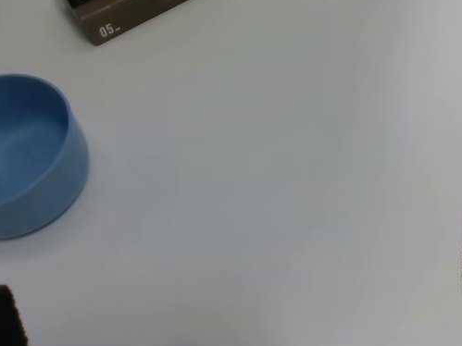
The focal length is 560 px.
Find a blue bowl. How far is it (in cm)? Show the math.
Location: (30, 151)
Edges: (43, 80), (43, 228)
Span in pixels = 228 - 80 = 148 px
Real span ≈ 10.2 cm
Distance from the camera = focal length × real span / span in pixels = 560 × 10.2 / 148 = 38.6 cm
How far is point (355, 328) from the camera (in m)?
0.329
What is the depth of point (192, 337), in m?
0.333
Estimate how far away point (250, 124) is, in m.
0.430
